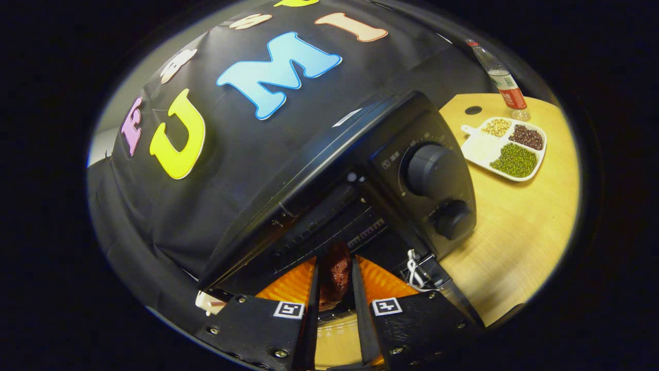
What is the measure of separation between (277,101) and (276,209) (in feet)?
1.421

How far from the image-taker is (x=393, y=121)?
0.077 meters

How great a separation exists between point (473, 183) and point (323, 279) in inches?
9.74

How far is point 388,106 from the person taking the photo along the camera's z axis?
77mm

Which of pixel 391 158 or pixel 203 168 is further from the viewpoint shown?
pixel 203 168

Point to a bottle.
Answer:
(501, 77)

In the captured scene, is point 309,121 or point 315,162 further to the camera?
point 309,121

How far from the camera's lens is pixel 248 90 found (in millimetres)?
357

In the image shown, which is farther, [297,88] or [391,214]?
[297,88]

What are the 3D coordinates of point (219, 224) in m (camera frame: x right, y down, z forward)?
(-0.437, 0.157, 0.523)

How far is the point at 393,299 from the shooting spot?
6.2 centimetres

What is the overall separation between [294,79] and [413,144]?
0.457 m

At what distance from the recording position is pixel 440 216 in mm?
112

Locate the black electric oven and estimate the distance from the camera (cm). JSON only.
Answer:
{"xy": [318, 170], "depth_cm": 8.7}

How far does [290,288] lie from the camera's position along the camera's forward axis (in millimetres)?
83

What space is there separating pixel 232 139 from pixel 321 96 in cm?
29.5

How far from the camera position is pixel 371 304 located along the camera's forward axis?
2.44 inches

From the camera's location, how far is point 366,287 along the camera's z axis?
0.281ft

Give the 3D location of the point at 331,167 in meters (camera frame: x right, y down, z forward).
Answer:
(0.000, -0.013, 0.087)
